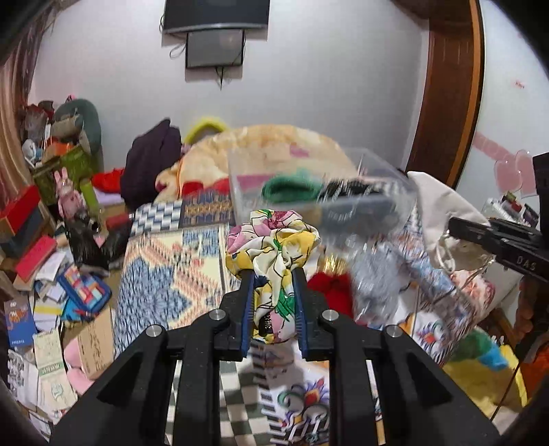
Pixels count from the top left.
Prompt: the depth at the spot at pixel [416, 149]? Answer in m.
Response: 1.906

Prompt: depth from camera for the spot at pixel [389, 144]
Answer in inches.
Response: 77.4

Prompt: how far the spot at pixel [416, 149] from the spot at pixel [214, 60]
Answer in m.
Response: 2.195

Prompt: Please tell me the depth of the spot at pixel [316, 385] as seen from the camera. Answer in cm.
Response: 13.5

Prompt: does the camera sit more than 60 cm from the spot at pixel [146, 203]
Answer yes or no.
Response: yes

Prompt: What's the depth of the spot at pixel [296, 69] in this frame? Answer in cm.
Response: 130.9

